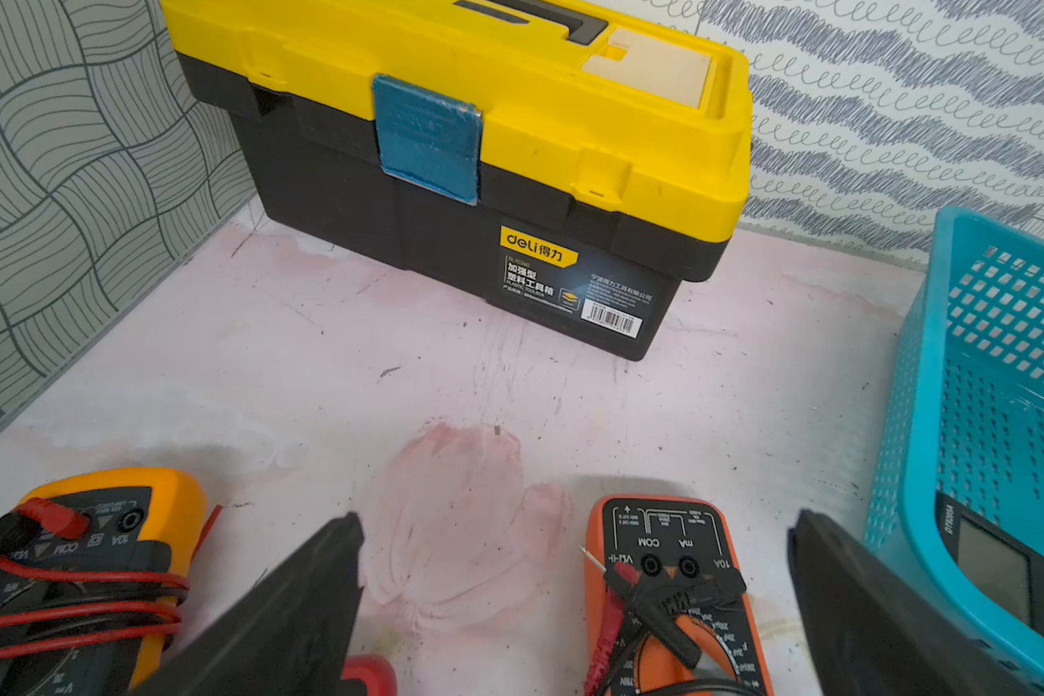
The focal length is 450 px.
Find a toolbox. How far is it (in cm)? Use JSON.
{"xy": [499, 135], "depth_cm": 24.3}
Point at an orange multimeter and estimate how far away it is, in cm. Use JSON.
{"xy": [665, 534], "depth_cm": 23.3}
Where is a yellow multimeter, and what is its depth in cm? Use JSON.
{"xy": [144, 506], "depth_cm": 19.1}
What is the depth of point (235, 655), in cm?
6.2
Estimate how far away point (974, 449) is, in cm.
34.6
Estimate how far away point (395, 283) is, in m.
0.360
